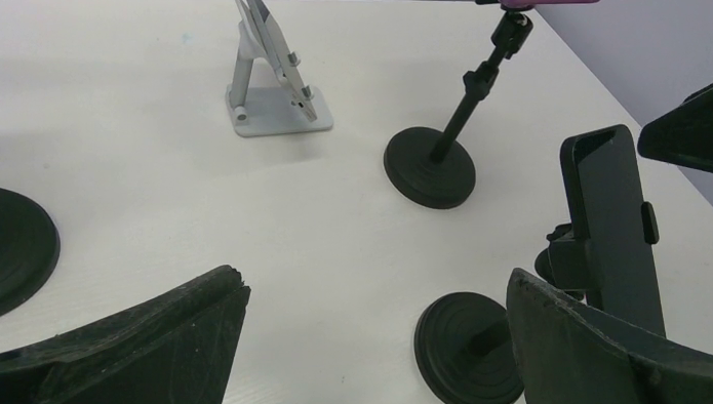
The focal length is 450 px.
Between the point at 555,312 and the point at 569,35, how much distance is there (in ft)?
2.973

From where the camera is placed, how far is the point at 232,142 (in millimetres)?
469

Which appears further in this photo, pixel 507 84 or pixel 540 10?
pixel 540 10

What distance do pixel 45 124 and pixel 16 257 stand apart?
0.145 m

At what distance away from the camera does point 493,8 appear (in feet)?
2.631

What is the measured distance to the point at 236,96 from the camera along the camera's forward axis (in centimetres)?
46.4

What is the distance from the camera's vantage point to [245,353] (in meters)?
0.351

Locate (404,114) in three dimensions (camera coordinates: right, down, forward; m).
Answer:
(0.062, -0.111, 0.568)

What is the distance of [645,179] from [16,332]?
75.2cm

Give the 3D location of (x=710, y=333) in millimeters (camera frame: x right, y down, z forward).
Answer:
(428, 159, 497)

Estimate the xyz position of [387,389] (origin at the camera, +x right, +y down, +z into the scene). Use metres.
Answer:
(0.026, 0.156, 0.363)

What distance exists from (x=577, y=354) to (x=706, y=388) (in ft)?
0.125

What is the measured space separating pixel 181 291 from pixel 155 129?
37.9 centimetres

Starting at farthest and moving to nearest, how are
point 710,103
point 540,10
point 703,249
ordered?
point 540,10, point 703,249, point 710,103

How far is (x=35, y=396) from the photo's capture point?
0.211 ft

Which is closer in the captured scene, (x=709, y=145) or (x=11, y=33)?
(x=709, y=145)

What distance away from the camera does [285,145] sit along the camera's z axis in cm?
48.6

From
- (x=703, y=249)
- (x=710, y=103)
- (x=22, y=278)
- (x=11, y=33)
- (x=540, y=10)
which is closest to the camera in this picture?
(x=710, y=103)

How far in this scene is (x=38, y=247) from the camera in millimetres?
345

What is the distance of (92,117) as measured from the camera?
1.449 feet

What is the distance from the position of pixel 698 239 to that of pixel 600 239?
529 millimetres

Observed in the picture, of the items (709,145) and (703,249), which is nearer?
(709,145)

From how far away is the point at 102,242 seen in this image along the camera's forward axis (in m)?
0.373
